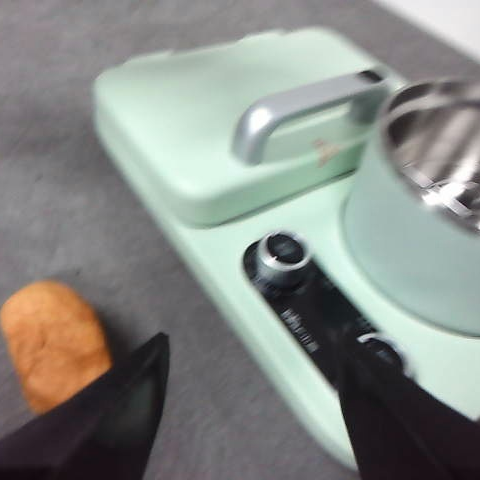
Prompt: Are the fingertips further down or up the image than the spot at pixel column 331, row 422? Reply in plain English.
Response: The fingertips are further up in the image.

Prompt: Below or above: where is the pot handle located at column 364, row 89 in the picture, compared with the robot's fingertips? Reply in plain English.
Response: In the picture, the pot handle located at column 364, row 89 is above the robot's fingertips.

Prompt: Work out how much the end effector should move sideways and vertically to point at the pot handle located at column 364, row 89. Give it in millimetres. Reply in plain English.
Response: 79 mm right and 55 mm up in the end effector's frame.

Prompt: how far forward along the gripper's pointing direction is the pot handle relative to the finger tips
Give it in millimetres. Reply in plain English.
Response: 230 mm in the pointing direction.

